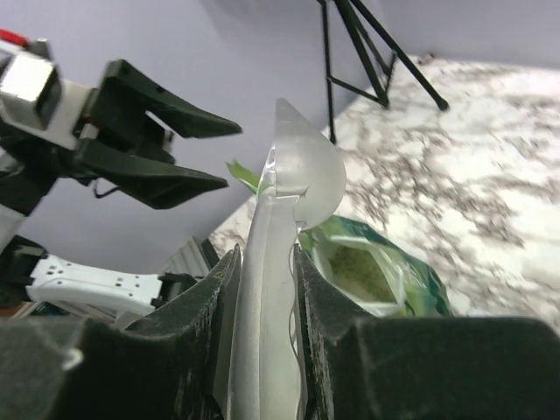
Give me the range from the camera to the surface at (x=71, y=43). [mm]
608 mm
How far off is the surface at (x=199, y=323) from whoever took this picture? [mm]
74 mm
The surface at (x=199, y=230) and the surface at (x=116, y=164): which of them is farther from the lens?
the surface at (x=199, y=230)
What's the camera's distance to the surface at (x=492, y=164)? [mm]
567 mm
